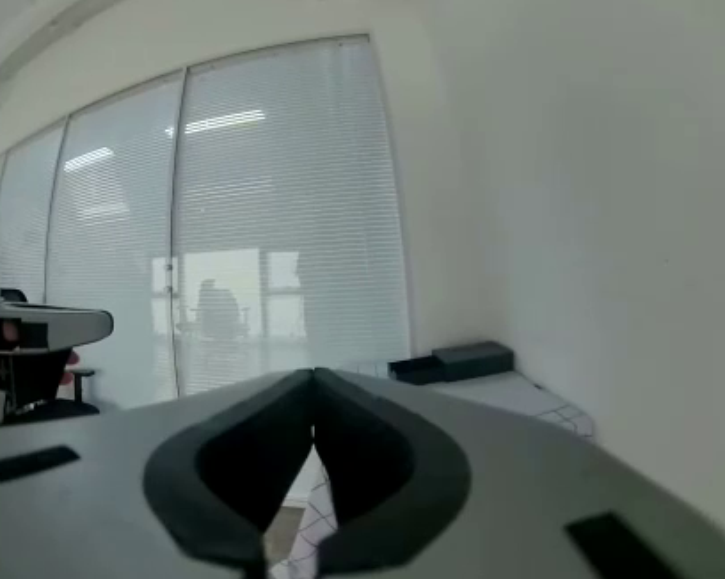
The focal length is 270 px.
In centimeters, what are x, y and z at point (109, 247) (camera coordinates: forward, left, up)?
(100.1, 128.7, 16.6)

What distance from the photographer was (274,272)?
106.5 centimetres

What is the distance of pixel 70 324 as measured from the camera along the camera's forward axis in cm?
12.8

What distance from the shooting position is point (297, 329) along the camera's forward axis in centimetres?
108.6

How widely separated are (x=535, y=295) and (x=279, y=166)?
1056 mm

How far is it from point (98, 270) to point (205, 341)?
750 mm

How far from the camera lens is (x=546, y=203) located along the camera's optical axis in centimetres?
62.3

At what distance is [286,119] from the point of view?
101.9 centimetres

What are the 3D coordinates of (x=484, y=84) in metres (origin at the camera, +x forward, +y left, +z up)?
(0.735, -0.447, 0.672)

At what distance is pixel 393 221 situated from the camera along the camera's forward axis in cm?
107.7

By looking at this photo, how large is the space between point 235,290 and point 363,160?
2.562 feet

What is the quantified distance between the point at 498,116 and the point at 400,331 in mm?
852

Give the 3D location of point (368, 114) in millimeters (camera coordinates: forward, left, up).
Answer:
(1040, -50, 768)

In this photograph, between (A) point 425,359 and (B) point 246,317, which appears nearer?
(A) point 425,359

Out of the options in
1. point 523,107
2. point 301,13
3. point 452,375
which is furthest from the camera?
point 301,13

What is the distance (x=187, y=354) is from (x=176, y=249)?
0.485 m

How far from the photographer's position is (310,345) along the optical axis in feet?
3.585

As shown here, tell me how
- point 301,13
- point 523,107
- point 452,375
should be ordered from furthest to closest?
point 301,13
point 452,375
point 523,107

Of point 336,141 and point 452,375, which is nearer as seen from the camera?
point 452,375

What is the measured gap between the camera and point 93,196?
38.33 inches

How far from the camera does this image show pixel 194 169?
1.006 metres

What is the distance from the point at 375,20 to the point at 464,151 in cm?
88.1

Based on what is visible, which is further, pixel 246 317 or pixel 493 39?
pixel 246 317
